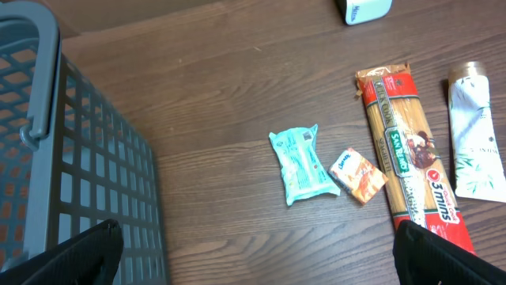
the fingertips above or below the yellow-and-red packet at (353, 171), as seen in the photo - below
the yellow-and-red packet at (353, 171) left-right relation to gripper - right
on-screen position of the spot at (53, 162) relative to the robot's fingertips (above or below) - above
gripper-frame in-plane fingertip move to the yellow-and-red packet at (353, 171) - right 15.1 cm / down 13.8 cm
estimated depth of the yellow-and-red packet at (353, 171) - 38.9 cm
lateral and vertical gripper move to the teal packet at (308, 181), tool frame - right 8.4 cm / down 15.4 cm
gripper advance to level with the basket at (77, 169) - 13.1 cm
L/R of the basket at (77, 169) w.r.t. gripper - left
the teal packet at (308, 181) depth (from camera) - 39.3 cm
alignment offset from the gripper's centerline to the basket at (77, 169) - left 16.4 cm / down 5.4 cm
